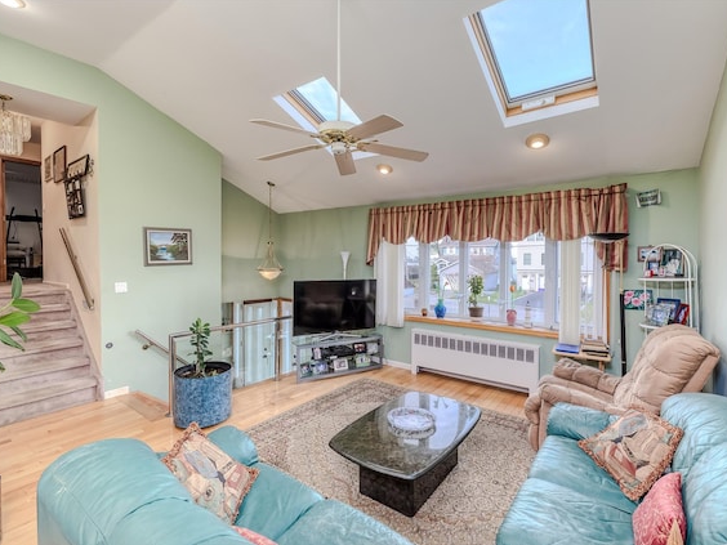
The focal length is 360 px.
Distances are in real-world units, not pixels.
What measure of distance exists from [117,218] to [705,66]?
515 cm

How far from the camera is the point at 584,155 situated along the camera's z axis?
3.32 meters

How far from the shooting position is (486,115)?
304cm

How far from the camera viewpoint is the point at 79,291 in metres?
4.23

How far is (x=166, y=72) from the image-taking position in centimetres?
348

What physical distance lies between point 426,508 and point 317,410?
1.68 metres

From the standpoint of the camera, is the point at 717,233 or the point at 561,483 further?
the point at 717,233

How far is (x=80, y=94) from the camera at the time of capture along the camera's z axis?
364 cm

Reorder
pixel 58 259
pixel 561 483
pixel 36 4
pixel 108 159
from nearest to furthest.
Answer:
1. pixel 561 483
2. pixel 36 4
3. pixel 108 159
4. pixel 58 259

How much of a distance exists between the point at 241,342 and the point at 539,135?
4.98 meters

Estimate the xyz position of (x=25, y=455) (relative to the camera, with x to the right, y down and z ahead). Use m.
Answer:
(-2.55, 1.38, 2.77)

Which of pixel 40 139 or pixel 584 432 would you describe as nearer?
pixel 584 432

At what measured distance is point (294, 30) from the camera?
262cm

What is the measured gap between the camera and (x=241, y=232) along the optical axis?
6.14 meters

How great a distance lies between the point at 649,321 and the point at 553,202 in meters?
1.45

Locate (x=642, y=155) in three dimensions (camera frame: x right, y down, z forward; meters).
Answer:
(2.52, -1.06, 3.17)

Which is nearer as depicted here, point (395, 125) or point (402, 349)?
point (395, 125)

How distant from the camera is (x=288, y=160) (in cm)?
453

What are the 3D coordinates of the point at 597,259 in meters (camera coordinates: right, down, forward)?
(2.44, -0.13, 3.67)

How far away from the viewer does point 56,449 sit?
287 cm

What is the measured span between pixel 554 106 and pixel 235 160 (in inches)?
149

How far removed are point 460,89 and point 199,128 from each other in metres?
3.07

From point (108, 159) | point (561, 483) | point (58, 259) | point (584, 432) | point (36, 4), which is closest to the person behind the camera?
point (561, 483)
